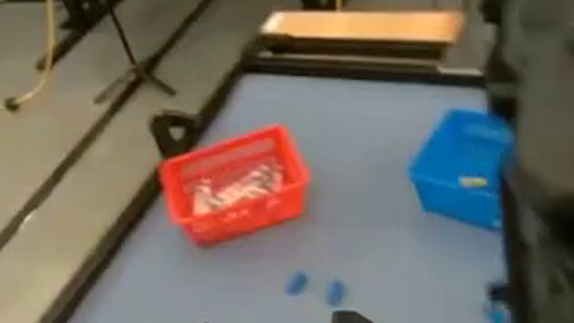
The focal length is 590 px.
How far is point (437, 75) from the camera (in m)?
0.748
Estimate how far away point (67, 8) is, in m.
3.057
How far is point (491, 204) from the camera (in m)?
0.547
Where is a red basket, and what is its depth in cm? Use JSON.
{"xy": [203, 169], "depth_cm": 71.0}
